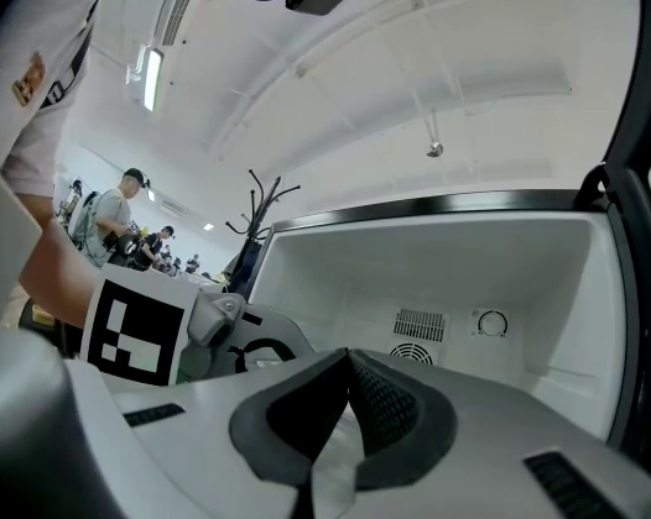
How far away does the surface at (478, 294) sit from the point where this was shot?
0.23m
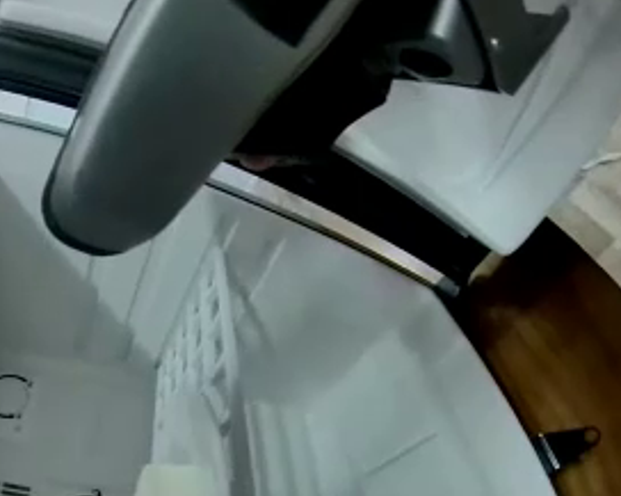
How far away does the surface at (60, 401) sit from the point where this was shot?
0.24m
